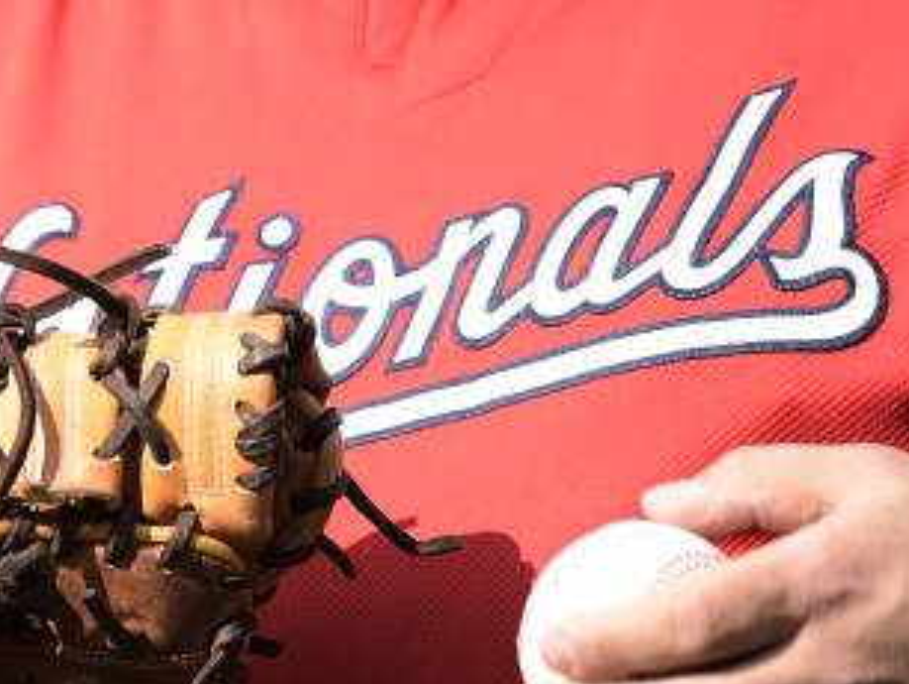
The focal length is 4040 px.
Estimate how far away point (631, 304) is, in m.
1.312
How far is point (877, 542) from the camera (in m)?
1.185
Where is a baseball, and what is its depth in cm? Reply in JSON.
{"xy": [604, 581], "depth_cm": 121.5}
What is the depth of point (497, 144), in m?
1.358
